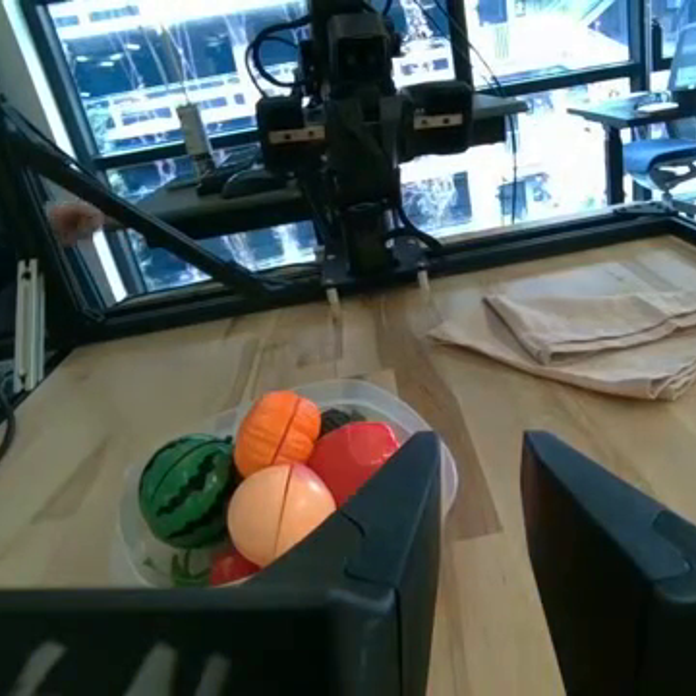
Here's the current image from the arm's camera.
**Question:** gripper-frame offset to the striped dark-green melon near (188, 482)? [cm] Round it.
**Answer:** 13 centimetres left, then 12 centimetres down, then 18 centimetres forward

